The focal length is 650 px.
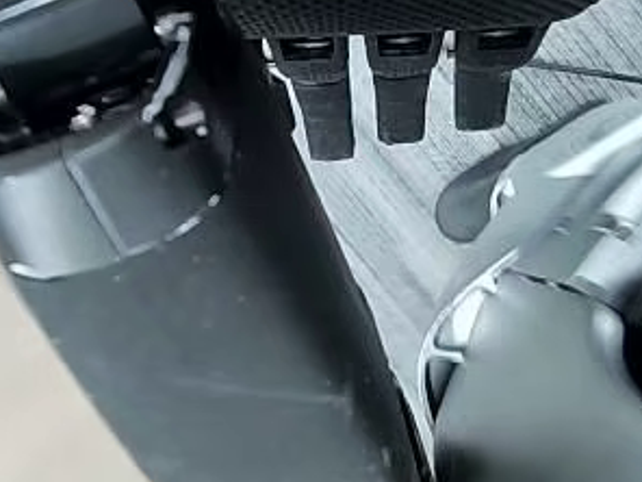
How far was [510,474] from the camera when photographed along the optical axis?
0.103 meters

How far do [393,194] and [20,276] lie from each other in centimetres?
53.6

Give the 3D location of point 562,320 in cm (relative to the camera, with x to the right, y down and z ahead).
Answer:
(4.6, 1.5, 12.4)

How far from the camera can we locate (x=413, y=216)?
0.587 meters

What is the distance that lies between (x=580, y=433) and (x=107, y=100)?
8.4 centimetres

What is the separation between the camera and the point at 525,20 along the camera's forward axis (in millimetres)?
74

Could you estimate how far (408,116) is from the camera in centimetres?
14.6

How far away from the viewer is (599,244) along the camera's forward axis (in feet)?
0.648

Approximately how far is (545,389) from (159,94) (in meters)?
0.090

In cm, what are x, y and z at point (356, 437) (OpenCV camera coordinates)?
(0.5, 2.4, 8.3)

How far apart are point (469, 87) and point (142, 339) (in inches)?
3.63

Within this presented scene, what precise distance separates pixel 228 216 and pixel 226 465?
3.4cm

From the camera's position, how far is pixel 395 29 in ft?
0.242

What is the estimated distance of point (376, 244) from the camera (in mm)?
602

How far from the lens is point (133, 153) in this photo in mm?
54

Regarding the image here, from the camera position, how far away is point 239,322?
0.067m

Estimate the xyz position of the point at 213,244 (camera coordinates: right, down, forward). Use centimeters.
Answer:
(-1.0, 0.0, 6.1)
